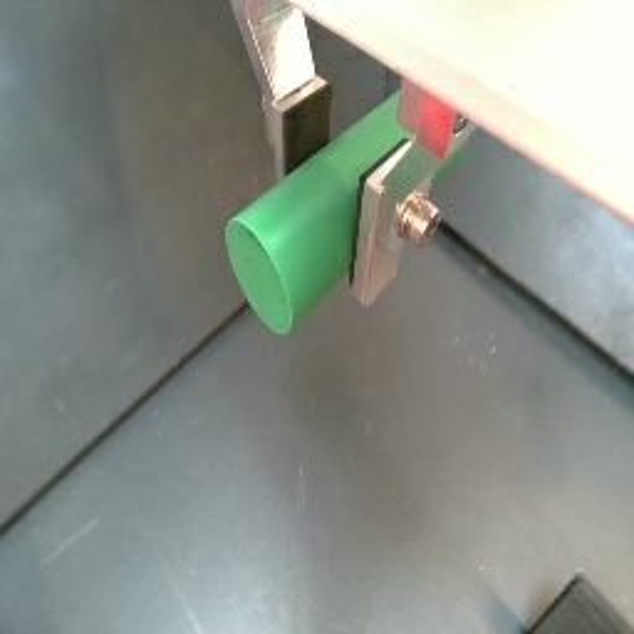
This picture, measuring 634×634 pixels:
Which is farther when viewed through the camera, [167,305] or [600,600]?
[167,305]

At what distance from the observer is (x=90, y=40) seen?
20.5 centimetres

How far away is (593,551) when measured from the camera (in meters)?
0.20

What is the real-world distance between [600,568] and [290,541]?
0.16 metres

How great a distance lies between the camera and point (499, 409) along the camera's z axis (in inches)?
9.23

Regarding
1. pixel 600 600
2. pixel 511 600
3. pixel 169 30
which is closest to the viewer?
pixel 600 600

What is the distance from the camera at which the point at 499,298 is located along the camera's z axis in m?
0.27

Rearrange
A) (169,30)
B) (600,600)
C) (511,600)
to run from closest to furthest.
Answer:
1. (600,600)
2. (511,600)
3. (169,30)

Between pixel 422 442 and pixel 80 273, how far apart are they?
0.20 meters

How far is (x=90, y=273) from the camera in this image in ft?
0.70

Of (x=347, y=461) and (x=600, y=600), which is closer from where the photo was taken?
(x=600, y=600)

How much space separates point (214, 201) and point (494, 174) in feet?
0.63

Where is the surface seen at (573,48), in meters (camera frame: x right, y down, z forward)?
(0.041, -0.032, 0.059)

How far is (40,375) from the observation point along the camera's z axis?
204mm

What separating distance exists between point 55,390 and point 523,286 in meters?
0.29

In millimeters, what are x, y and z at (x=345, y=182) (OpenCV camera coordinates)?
(13, -36, 135)

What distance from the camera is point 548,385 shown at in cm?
24.2

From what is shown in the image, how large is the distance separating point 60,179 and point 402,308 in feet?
0.69

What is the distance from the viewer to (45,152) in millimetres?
198

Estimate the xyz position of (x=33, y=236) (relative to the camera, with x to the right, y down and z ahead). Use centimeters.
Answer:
(-14.2, -3.2, 19.8)

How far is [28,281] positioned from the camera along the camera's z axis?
0.20m

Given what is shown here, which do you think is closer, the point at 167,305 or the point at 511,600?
the point at 511,600

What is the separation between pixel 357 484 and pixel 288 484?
39 mm
